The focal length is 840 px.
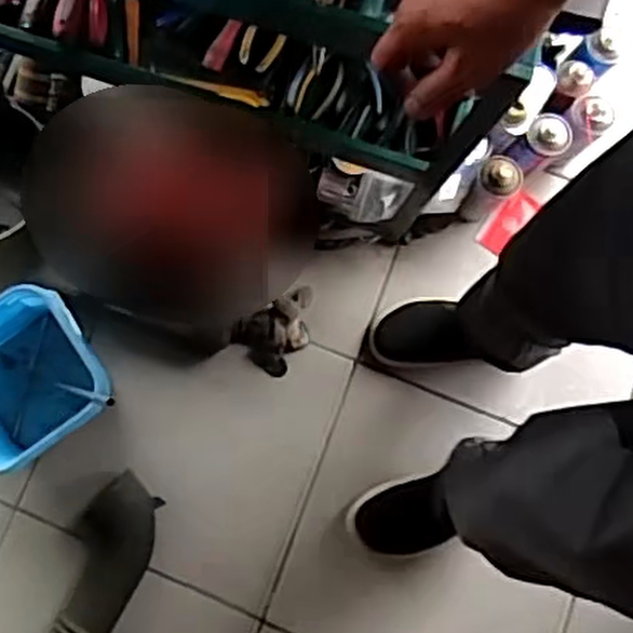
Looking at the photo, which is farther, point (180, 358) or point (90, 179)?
point (180, 358)

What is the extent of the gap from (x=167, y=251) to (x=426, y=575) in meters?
0.619

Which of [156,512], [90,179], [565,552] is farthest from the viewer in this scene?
[156,512]

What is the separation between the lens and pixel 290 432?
1339 mm

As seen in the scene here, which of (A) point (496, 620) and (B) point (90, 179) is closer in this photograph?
(B) point (90, 179)

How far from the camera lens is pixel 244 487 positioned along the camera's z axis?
1332 millimetres

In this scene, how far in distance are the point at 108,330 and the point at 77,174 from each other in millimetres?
251

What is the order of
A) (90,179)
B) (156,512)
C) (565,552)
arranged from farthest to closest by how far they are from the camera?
(156,512) → (90,179) → (565,552)

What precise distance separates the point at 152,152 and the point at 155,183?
1.93 inches

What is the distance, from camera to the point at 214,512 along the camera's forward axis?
4.332 ft

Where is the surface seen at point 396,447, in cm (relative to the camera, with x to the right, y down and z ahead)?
(11.7, 19.5, 136.9)

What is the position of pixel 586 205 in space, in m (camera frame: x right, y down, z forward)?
(0.246, -0.106, 0.811)

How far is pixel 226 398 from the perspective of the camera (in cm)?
132.5

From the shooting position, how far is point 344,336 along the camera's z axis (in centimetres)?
134.6

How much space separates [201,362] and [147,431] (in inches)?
5.22

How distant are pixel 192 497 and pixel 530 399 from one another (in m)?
0.533

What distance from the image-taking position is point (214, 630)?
4.250 feet

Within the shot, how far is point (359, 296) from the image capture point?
1351 millimetres

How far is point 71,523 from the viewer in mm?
1268

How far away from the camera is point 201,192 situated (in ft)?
4.079

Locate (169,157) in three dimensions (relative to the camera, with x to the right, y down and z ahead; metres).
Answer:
(-0.216, -0.233, 1.198)

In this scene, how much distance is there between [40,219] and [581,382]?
2.717 feet

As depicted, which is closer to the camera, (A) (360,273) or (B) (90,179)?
(B) (90,179)
